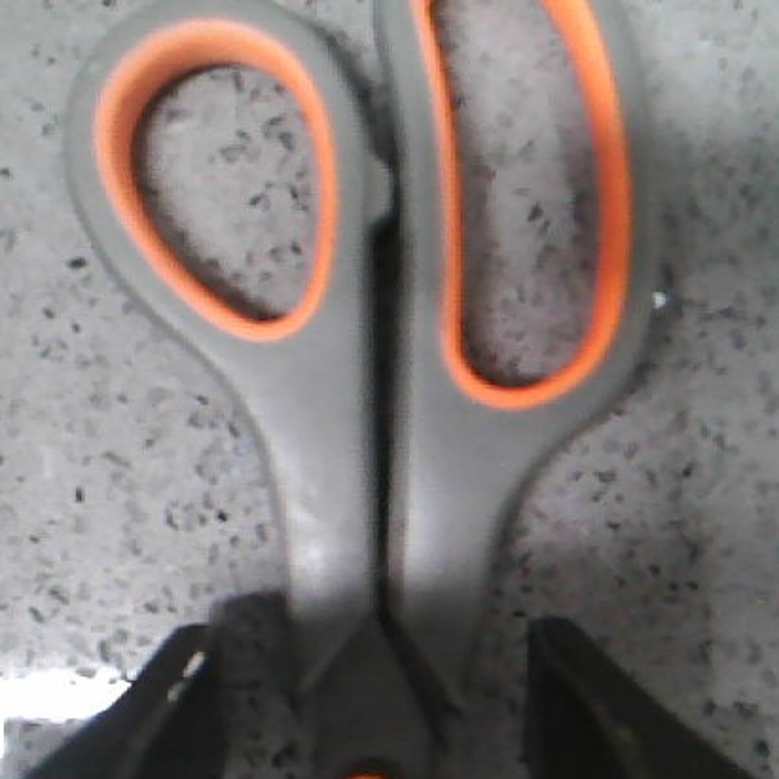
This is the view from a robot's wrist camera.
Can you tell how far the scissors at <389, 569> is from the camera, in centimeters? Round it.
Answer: 12 centimeters
